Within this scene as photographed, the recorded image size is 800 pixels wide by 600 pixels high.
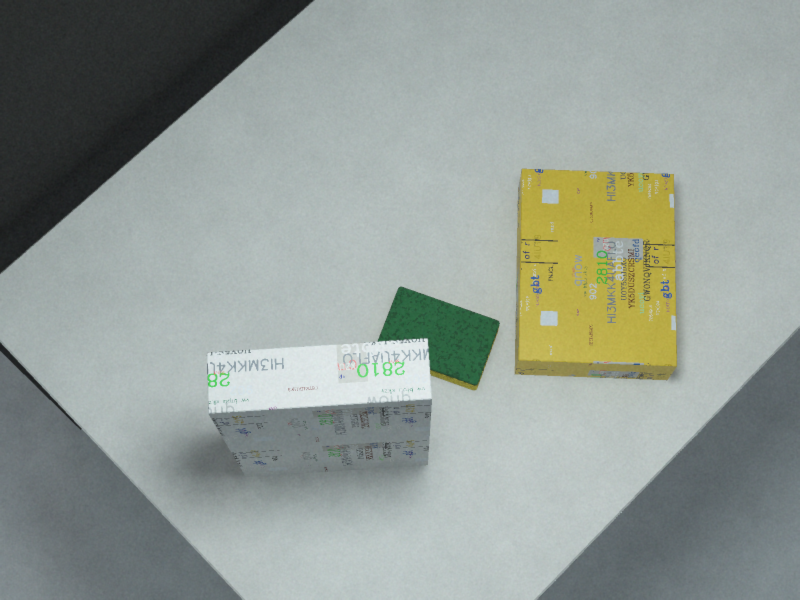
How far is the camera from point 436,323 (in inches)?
60.39

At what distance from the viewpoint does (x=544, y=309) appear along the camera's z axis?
4.941 ft

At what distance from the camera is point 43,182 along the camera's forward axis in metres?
1.568

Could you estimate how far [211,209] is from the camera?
160.5cm

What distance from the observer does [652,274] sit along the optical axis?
1.517 metres

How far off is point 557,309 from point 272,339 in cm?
30.6

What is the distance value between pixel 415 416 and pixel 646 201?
1.333ft

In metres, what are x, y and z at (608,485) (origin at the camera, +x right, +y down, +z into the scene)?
(0.217, 0.193, 1.511)

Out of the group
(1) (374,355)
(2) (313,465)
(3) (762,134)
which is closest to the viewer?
(1) (374,355)

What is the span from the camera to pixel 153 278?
1582 mm

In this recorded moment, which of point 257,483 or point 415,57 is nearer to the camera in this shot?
point 257,483

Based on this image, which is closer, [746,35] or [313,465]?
[313,465]

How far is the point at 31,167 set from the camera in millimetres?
1524

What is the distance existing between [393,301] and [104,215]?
338 millimetres

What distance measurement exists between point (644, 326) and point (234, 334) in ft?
1.425

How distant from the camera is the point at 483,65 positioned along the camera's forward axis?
1.655m

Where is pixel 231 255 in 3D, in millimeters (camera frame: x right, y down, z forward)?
(-184, -49, 1589)
